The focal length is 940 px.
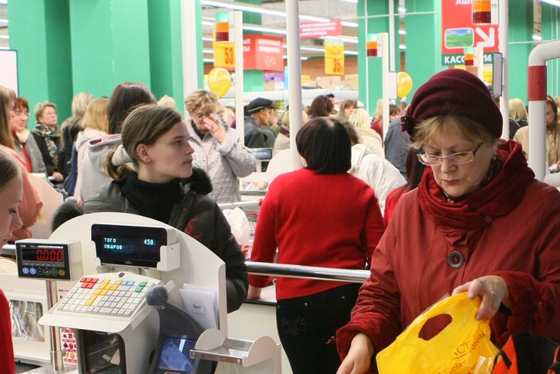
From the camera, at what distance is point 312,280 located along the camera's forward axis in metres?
4.05

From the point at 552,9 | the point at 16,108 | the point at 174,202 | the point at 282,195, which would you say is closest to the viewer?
the point at 174,202

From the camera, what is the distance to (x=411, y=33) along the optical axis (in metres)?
18.2

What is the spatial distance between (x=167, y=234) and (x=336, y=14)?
93.1 ft

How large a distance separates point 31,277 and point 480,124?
4.94 ft

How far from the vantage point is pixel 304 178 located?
4153mm

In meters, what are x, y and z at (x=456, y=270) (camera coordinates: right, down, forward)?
(0.42, 0.20, 2.23)

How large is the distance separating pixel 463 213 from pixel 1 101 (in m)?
3.13

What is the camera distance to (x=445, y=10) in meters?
13.6

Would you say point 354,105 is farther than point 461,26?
No

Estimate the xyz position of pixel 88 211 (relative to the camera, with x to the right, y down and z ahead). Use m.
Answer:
(-0.62, 0.08, 3.16)

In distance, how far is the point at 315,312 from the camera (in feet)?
13.2

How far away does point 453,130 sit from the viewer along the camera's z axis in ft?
7.19

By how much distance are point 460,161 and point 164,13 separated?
966cm

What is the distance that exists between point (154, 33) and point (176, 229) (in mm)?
9041

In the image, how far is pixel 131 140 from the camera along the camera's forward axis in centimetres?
314

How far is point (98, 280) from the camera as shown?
276 cm

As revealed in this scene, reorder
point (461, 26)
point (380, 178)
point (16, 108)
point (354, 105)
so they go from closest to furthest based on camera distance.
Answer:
point (380, 178)
point (16, 108)
point (354, 105)
point (461, 26)

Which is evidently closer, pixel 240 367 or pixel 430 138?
pixel 430 138

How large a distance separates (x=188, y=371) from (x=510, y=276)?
40.9 inches

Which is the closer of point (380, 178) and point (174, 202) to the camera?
point (174, 202)

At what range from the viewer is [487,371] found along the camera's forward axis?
188cm

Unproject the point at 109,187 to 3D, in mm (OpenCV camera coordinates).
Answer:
(-566, 3, 3224)
